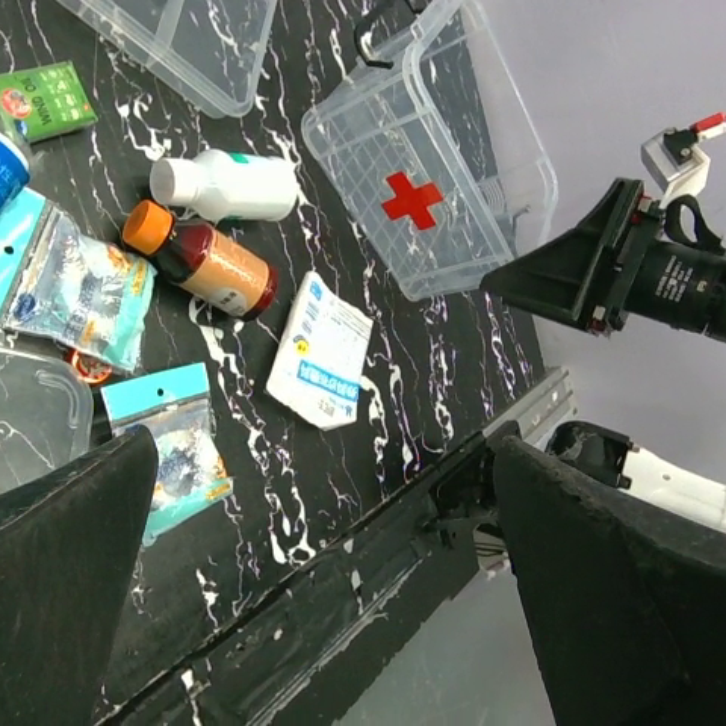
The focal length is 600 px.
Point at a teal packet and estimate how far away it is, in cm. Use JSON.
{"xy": [168, 401], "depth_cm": 36.5}
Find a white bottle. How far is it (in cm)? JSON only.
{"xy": [223, 185], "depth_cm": 38.1}
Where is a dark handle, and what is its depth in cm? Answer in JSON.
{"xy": [360, 34], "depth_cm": 45.8}
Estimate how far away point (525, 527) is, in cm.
12.2
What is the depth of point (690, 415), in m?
0.77
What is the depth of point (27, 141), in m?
0.31
